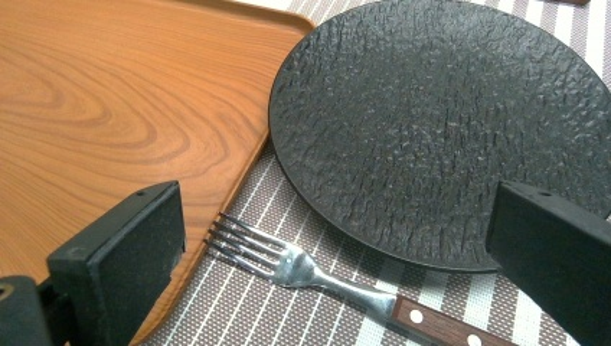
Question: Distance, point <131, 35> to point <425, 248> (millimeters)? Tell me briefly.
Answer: Point <131, 35> and point <425, 248> sit about 295 mm from each other.

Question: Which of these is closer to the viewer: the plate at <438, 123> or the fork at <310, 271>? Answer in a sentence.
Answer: Checking the plate at <438, 123> against the fork at <310, 271>, the one with less depth is the fork.

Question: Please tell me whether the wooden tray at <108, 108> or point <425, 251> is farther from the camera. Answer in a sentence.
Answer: Of the wooden tray at <108, 108> and point <425, 251>, the more distant from the viewpoint is the wooden tray at <108, 108>.

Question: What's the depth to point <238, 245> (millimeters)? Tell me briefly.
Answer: Point <238, 245> sits 183 mm from the camera.

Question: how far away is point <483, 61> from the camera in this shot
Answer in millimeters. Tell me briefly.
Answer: Point <483, 61> appears at a camera distance of 222 mm.

